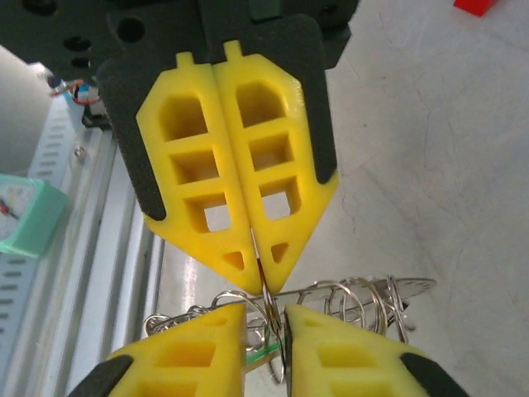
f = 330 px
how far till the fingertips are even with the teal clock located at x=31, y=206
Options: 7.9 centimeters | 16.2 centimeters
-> 16.2 centimeters
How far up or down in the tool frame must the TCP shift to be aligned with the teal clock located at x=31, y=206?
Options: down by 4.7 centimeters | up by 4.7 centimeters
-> down by 4.7 centimeters
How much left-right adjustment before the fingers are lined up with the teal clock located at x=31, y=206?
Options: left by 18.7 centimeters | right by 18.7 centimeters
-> left by 18.7 centimeters
